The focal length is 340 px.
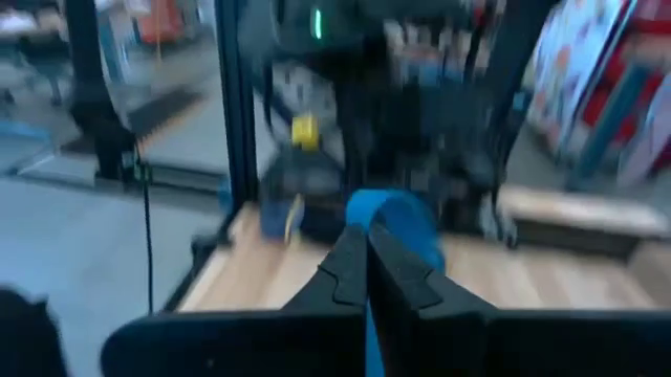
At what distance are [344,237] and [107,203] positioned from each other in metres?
2.041

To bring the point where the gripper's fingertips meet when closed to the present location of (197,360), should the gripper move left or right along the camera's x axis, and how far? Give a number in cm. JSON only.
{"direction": "left", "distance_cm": 2.5}

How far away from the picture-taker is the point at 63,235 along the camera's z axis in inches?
60.51

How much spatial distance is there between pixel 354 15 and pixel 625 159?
299.3 cm

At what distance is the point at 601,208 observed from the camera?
0.639m

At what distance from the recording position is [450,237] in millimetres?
545

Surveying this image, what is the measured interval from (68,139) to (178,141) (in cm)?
73.4

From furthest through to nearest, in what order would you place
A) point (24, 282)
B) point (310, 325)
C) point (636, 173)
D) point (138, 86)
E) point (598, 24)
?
point (138, 86)
point (636, 173)
point (598, 24)
point (24, 282)
point (310, 325)

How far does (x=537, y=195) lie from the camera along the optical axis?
668mm

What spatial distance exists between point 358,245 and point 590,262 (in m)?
0.588

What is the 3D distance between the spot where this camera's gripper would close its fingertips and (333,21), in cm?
16.6

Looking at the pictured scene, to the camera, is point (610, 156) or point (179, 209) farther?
point (610, 156)

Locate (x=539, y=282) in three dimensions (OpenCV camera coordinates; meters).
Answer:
(0.287, 0.133, 0.474)

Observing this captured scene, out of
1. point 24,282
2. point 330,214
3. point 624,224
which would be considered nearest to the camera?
point 330,214

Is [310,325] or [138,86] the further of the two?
[138,86]

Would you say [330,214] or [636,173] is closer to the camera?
[330,214]

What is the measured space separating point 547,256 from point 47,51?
332.9 centimetres

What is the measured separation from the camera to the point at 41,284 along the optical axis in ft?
4.278

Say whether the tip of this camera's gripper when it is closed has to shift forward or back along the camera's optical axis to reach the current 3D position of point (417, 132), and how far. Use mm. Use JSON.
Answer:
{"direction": "forward", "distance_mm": 116}

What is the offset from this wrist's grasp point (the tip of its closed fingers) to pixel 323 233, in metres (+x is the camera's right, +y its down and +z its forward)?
(-0.026, 0.048, 0.384)

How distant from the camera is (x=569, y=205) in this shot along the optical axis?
25.28 inches

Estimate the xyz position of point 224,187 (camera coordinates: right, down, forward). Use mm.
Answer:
(-185, 2, 578)

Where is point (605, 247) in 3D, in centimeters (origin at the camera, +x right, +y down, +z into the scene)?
(42.0, 9.4, 52.4)

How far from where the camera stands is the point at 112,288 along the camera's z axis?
4.300 ft

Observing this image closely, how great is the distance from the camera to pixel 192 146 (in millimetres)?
2362

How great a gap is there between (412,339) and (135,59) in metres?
4.710

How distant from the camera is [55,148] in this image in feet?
7.279
